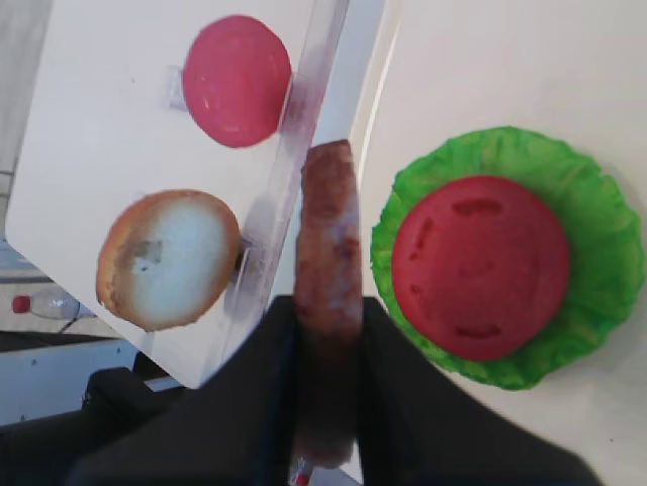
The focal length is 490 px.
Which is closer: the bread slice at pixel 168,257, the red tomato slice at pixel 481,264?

the red tomato slice

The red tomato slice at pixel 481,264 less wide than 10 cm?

yes

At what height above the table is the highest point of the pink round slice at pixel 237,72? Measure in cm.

8.1 cm

